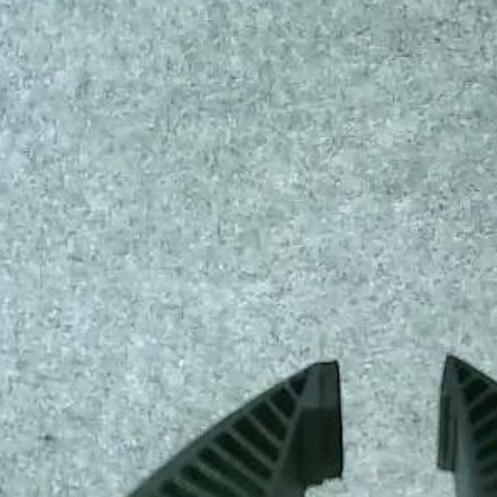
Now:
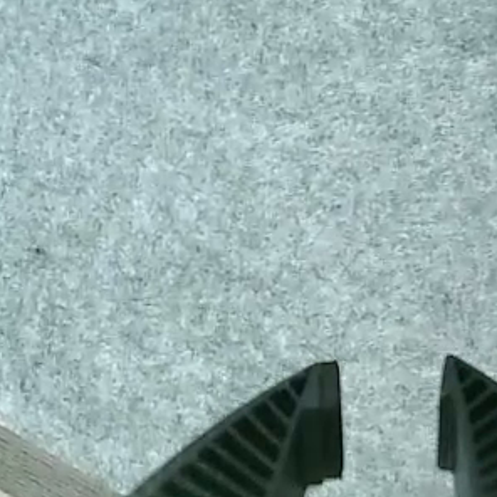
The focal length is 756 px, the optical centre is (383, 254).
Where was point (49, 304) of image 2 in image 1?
[63, 486]
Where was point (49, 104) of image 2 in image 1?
[42, 303]
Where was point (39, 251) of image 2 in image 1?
[48, 437]
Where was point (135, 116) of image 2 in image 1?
[118, 300]
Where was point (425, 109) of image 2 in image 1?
[366, 250]
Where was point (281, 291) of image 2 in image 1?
hidden
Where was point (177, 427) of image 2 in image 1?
out of view
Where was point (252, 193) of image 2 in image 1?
[230, 351]
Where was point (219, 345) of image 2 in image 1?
out of view
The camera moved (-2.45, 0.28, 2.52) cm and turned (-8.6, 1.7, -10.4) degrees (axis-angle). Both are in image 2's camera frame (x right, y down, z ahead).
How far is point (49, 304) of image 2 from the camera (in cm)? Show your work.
Match in image 1: (63, 486)
Lens distortion: small
Without the rotation = (63, 486) rotated by (8.6, -1.7, 10.4) degrees = (20, 308)
Disparity in x = 20 − 49 = -29 px
Pixels from centre = 20 − 383 = -363 px
Depth = (focal length × move right − pixels from centre × move ahead) ÷ disparity = (756 × (-2.45) − (-363) × 2.52) ÷ (-29) = (-1852.2 − (-914.76)) ÷ (-29) = -937.44 ÷ (-29) = 32.3 cm
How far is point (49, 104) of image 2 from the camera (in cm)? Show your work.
Match in image 1: (42, 303)
Lens distortion: small
Without the rotation = (42, 303) rotated by (8.6, -1.7, 10.4) degrees = (19, 124)
Disparity in x = 19 − 49 = -30 px
Pixels from centre = 19 − 383 = -364 px
Depth = (focal length × move right − pixels from centre × move ahead) ÷ disparity = (756 × (-2.45) − (-364) × 2.52) ÷ (-30) = (-1852.2 − (-917.28)) ÷ (-30) = -934.92 ÷ (-30) = 31.2 cm
